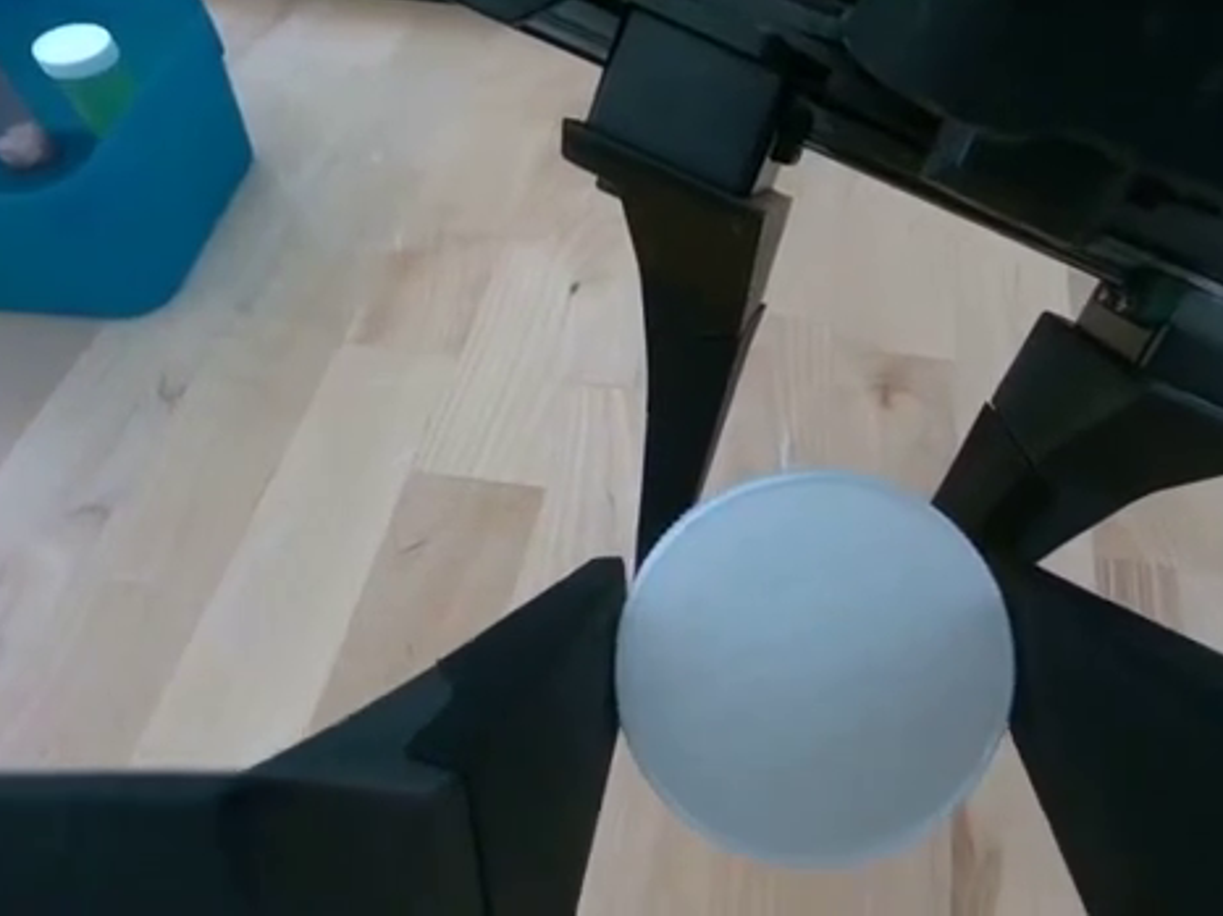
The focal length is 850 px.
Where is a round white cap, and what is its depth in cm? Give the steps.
Position in the image: (817, 631)
Opposite edges: (617, 690), (1011, 651)
Apparent size = sqrt((1011 - 617)^2 + (690 - 651)^2) = 396 px
True size ≈ 4.4 cm
Depth = focal length * true size / apparent size = 850 * 4.4 / 396 = 9.4 cm
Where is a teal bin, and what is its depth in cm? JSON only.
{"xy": [77, 242], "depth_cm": 29.1}
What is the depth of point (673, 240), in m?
0.115
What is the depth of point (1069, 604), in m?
0.088
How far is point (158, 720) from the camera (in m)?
0.246
